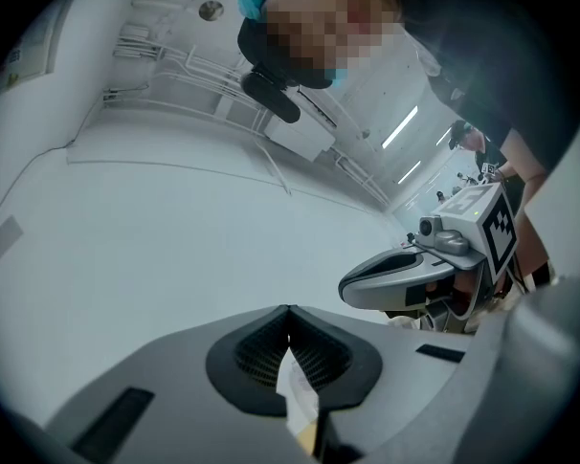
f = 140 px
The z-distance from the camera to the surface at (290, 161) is 7.2 ft.
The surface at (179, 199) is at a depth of 2.0 ft.
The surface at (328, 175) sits 10.7 ft from the camera.
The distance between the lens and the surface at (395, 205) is 18.8 ft.
